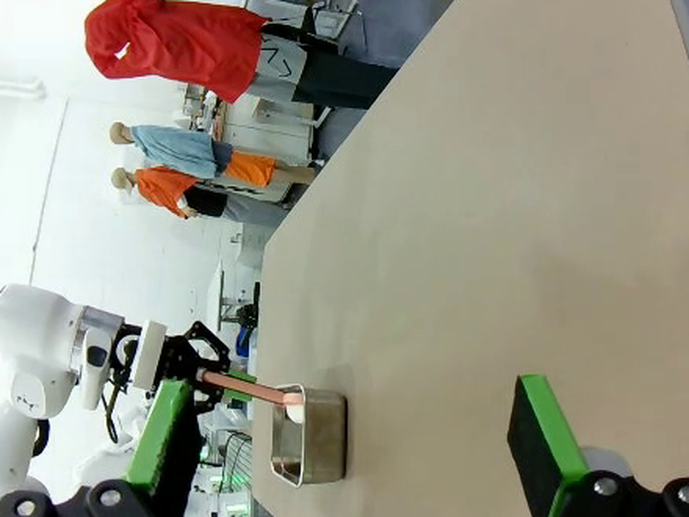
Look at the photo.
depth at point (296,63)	2475 millimetres
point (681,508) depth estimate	82 millimetres
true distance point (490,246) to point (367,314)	254 millimetres
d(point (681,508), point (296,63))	2583 millimetres
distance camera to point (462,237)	457 millimetres
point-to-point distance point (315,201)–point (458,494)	613 millimetres
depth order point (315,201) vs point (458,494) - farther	Point (315,201)
